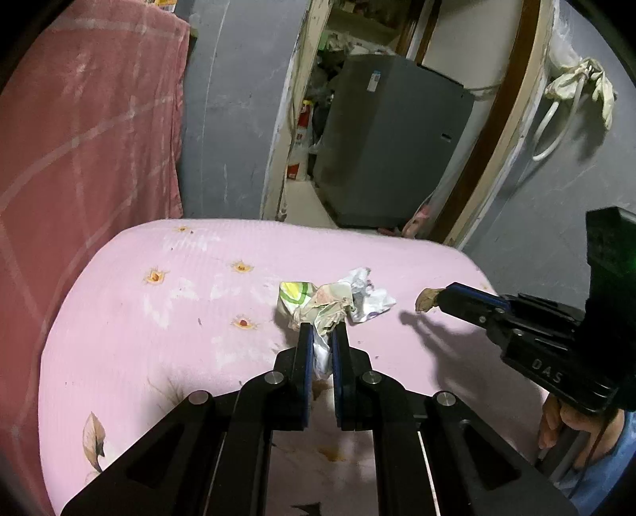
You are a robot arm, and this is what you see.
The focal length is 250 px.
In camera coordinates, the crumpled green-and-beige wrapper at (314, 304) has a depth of 126 mm.
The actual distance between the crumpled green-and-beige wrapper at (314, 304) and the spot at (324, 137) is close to 1358 mm.
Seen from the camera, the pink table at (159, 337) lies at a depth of 121 mm.
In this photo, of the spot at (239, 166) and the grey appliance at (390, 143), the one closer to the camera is the spot at (239, 166).
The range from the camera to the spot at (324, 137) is 1250 mm.
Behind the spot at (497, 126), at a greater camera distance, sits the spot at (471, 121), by 259 mm.
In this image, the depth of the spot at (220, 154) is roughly 473 mm.
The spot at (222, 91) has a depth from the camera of 370 mm.
